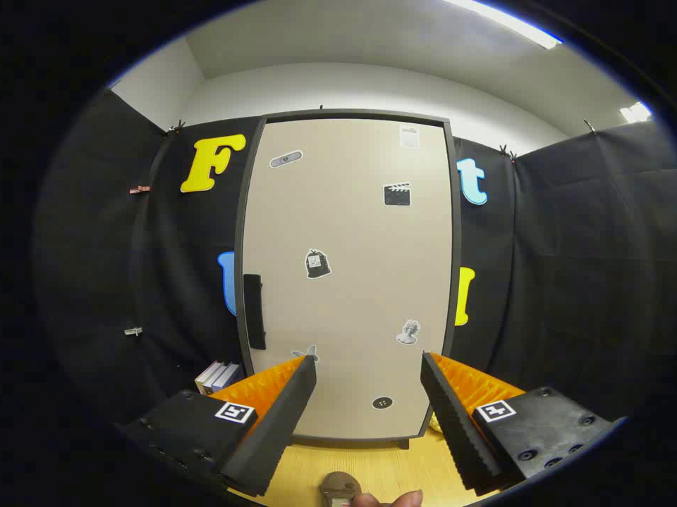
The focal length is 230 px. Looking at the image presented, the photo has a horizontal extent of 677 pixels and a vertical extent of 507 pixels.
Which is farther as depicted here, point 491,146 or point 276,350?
point 491,146

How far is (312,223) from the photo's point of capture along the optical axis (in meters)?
0.369

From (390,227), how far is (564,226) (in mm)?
950

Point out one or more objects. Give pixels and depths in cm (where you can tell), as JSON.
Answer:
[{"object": "floor", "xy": [376, 468]}, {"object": "shoe cabinet", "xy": [349, 282], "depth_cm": 36.1}]

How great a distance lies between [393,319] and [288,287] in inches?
7.17

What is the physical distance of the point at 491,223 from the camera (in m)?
0.936

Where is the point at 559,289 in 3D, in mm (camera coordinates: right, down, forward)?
(950, 172, 646)

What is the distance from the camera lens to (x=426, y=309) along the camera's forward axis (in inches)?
13.70

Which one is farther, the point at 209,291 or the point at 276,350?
the point at 209,291

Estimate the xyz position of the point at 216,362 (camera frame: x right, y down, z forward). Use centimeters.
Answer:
(-37.0, 35.3, 53.1)

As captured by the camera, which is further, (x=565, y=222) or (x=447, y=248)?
(x=565, y=222)

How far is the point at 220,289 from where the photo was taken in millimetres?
824

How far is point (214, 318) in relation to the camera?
2.659 feet

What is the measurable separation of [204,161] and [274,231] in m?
0.808

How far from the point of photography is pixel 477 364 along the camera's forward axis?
3.023 ft

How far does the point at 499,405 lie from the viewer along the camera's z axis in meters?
0.053

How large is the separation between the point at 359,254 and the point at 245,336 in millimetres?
275

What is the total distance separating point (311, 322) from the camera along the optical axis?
0.367 metres
